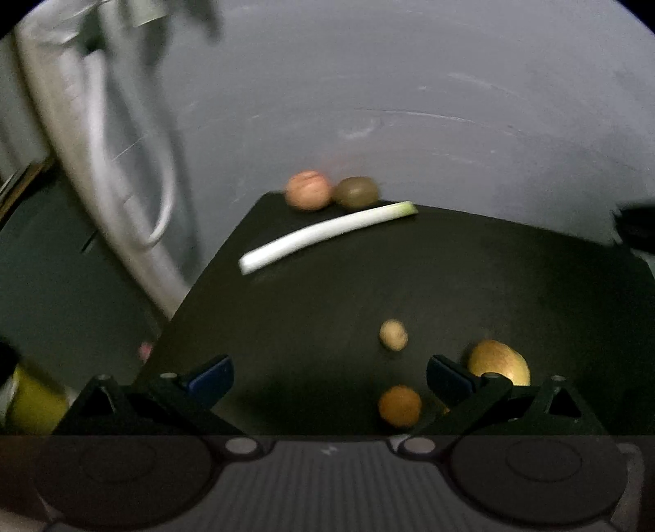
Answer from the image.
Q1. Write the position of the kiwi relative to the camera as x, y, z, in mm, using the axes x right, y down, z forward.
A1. 29, -125, 406

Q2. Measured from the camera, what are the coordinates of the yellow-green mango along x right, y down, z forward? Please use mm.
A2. 136, 67, 222

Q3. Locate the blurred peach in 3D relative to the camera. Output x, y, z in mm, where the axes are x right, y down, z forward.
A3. -36, -130, 415

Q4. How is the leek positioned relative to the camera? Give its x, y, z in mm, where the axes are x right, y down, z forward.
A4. -8, -61, 401

